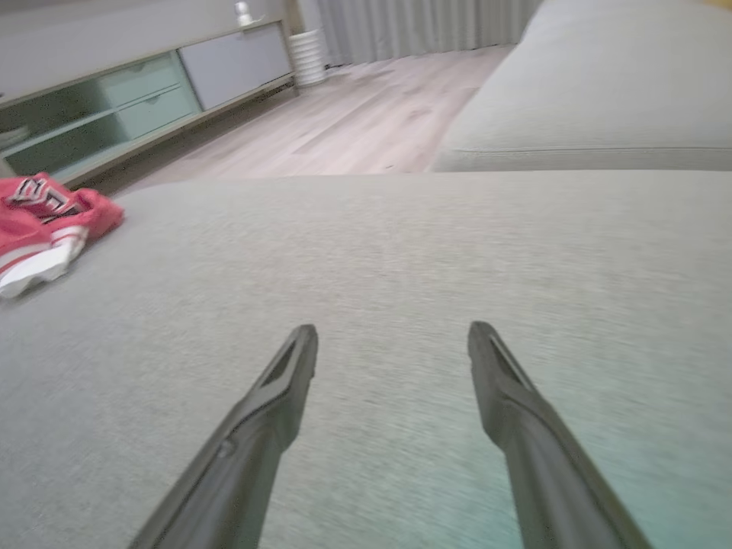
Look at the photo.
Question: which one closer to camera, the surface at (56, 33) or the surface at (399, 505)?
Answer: Going with the surface at (399, 505).

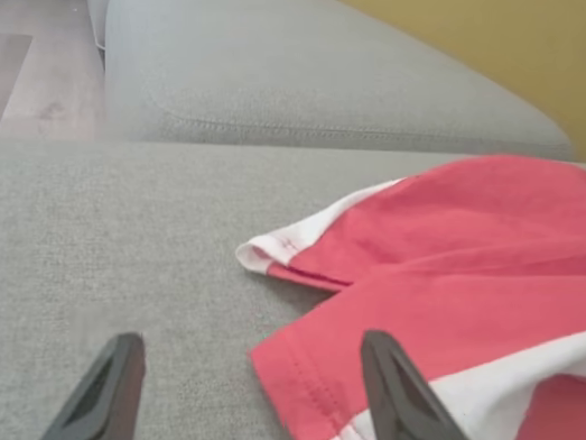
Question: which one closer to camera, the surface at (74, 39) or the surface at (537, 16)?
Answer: Going with the surface at (537, 16).

